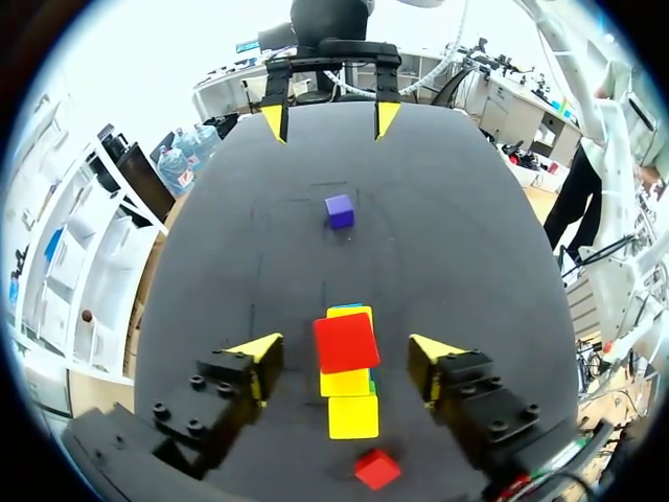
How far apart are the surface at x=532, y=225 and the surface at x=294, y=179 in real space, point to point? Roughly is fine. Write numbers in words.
Forty-three centimetres

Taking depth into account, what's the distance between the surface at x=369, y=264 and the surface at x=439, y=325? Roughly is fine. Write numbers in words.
Eleven centimetres

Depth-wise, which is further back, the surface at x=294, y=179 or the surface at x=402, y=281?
The surface at x=294, y=179

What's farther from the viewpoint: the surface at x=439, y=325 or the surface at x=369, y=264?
The surface at x=369, y=264

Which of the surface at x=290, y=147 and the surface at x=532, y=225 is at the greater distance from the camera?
The surface at x=290, y=147

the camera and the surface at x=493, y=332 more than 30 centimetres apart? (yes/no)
No

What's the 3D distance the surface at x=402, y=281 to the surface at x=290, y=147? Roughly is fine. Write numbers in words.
Thirty-four centimetres

